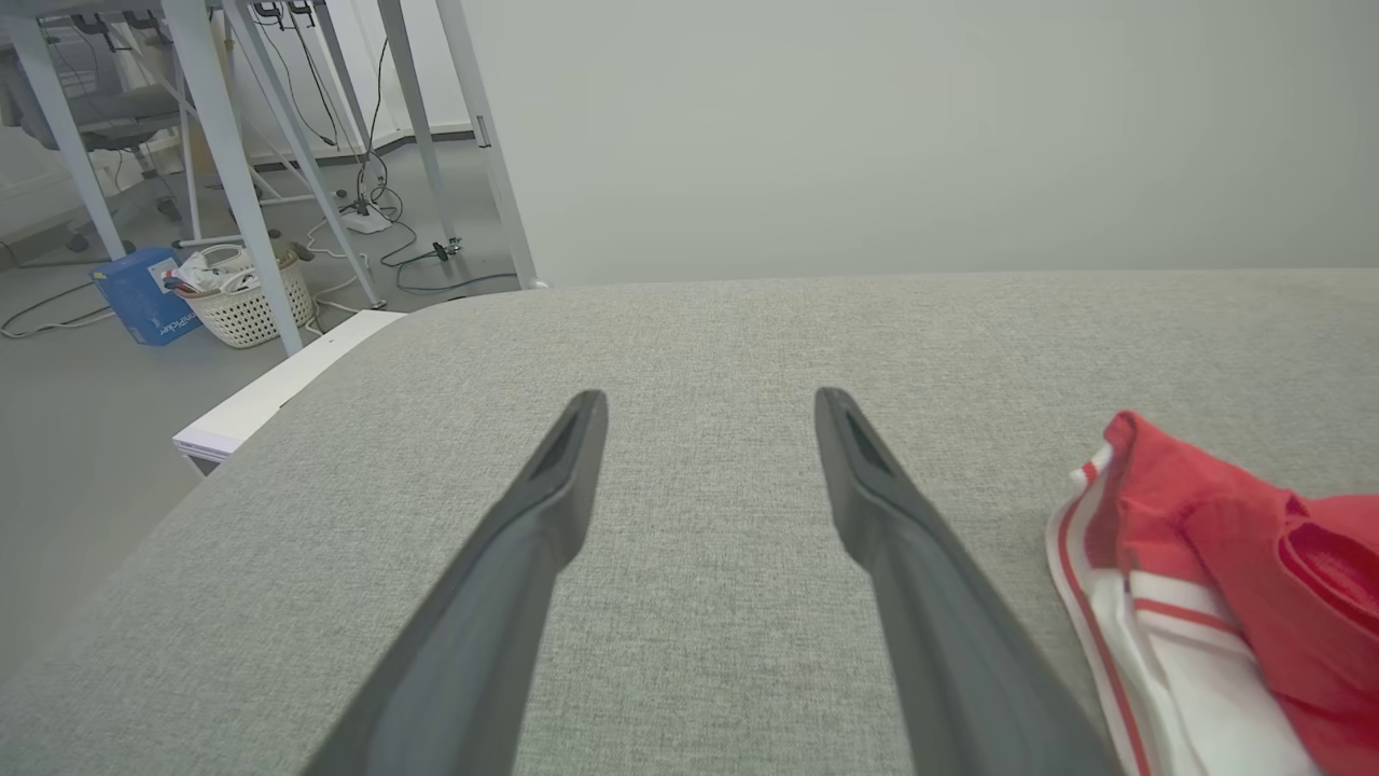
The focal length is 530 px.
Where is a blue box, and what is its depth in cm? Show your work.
Position in the image: (145, 295)
Opposite edges: (129, 253), (168, 343)
Size in the image = √((168 - 129)² + (343 - 253)²) = 98 px
Real size ≈ 22.5 cm
Depth = focal length × real size / size in the image = 530 × 22.5 / 98 = 121.7 cm
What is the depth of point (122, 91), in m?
1.81
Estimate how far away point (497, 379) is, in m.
0.33
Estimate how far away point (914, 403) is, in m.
0.27
